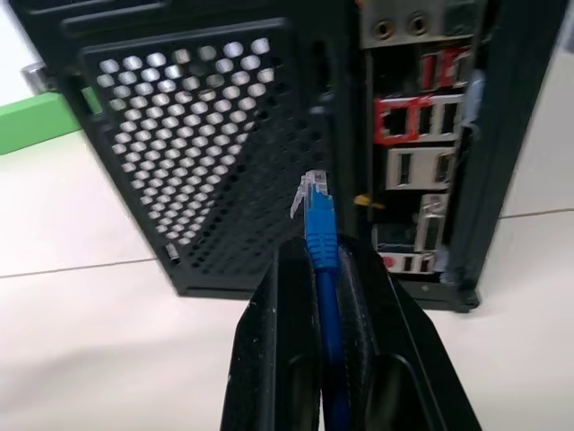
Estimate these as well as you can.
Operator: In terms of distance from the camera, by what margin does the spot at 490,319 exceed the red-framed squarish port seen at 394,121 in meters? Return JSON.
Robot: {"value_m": 0.056}
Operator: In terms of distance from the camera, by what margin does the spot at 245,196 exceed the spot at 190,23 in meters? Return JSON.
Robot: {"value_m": 0.051}
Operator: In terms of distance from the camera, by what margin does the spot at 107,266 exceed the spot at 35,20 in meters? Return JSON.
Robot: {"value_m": 0.148}
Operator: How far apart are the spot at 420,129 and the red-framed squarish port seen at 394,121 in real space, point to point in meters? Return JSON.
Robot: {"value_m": 0.011}
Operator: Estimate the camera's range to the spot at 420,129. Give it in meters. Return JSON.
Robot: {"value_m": 0.142}
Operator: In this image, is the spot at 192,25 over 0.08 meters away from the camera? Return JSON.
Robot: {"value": true}
